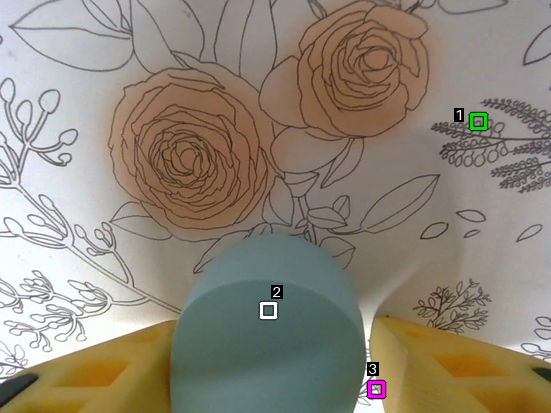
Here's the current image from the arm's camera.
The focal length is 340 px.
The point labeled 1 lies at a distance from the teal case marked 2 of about 6 centimeters.
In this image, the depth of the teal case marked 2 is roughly 7 centimeters.
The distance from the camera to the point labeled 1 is 7 centimeters.
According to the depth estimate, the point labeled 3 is 10 centimeters from the camera.
